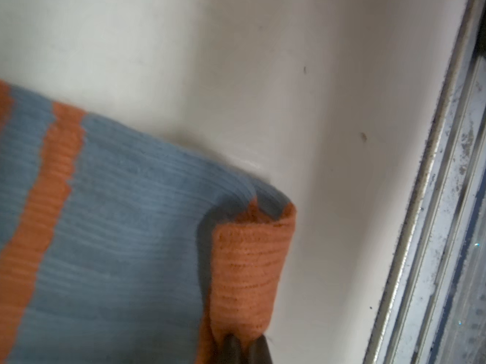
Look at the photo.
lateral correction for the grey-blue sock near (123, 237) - left
